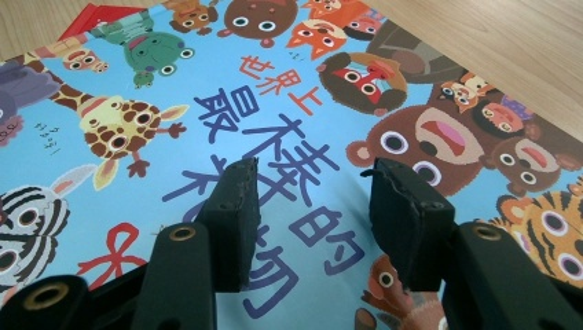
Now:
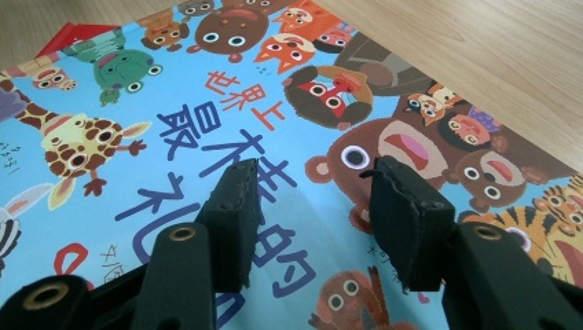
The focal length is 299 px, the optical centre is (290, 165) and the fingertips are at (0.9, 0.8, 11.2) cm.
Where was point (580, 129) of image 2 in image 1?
out of view
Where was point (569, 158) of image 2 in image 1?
out of view
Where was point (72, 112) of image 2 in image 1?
[107, 94]
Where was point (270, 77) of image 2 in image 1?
[303, 63]
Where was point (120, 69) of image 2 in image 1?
[151, 51]
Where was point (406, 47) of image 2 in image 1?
[430, 36]
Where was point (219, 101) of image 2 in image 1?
[255, 85]
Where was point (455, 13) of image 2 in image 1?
[476, 3]
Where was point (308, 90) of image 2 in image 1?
[343, 76]
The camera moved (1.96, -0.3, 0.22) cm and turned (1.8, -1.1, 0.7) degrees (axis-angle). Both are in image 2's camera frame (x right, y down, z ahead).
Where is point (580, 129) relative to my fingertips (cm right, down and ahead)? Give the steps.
Same point in image 1: out of view, so can't triangulate
Depth by eye ≈ 15.5 cm
Right of the camera ≈ 15.2 cm
Down from the camera ≈ -1.9 cm
From the fingertips = (right, down, depth) - fingertips = (15.2, -1.9, 15.5) - (0.9, 0.8, 11.2) = (14.3, -2.7, 4.3) cm
Between the fingers? no
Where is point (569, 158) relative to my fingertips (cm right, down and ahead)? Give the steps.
Same point in image 1: out of view, so can't triangulate
Depth by eye ≈ 14.5 cm
Right of the camera ≈ 13.7 cm
Down from the camera ≈ -0.3 cm
From the fingertips = (right, down, depth) - fingertips = (13.7, -0.3, 14.5) - (0.9, 0.8, 11.2) = (12.8, -1.1, 3.3) cm
Between the fingers? no
